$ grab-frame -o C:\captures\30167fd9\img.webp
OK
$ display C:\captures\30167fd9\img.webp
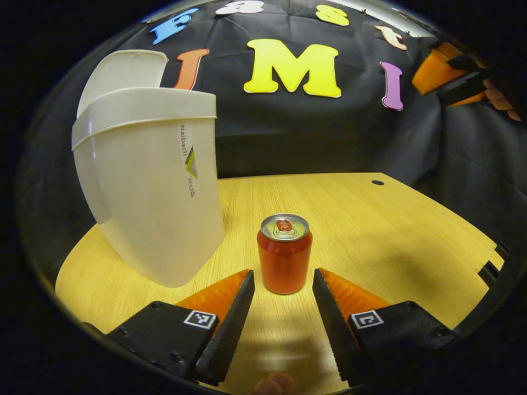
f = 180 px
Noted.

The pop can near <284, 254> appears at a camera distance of 158 mm.
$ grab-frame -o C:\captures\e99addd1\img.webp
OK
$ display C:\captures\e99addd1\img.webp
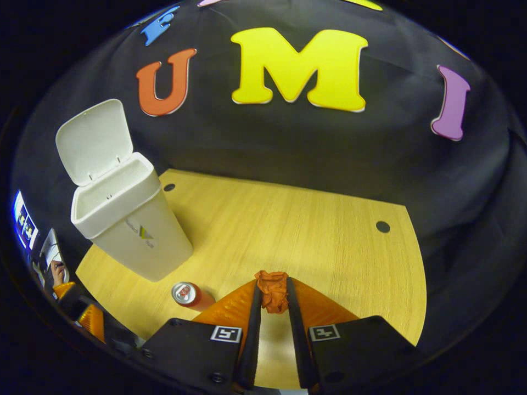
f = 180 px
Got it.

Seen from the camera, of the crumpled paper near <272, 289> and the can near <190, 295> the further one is the can.
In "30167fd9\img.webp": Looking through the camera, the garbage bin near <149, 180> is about 149 mm away.
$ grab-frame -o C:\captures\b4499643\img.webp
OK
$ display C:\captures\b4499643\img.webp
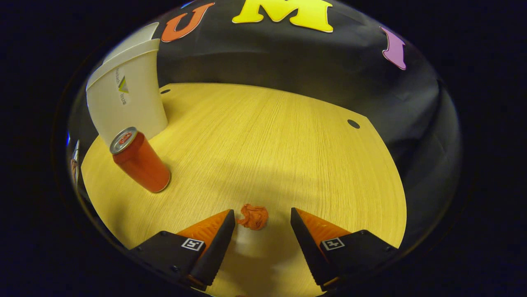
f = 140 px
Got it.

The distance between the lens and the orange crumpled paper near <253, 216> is 156 mm.
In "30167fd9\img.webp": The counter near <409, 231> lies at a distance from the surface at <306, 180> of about 383 mm.
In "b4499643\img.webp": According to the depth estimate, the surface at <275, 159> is 239 mm from the camera.
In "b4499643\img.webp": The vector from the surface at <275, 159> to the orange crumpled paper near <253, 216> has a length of 122 mm.
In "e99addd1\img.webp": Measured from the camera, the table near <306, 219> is 517 mm away.
